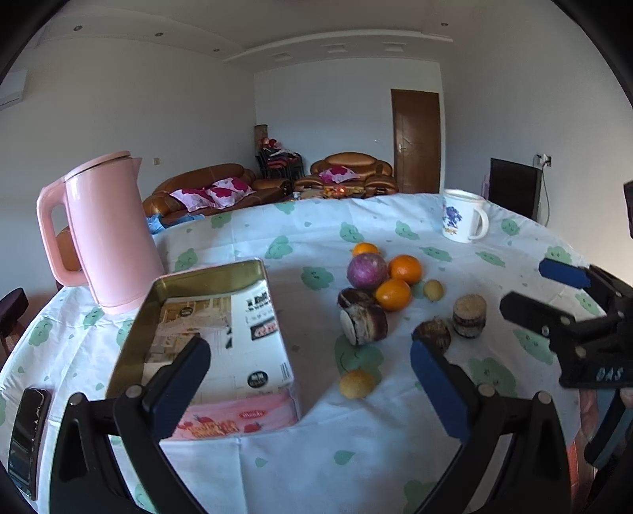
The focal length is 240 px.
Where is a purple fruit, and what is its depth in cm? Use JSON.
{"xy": [368, 268], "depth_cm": 27.6}
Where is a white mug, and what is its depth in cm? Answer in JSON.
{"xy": [462, 211], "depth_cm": 39.3}
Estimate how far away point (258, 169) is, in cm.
420.4
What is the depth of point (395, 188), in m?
3.137
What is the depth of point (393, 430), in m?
0.139
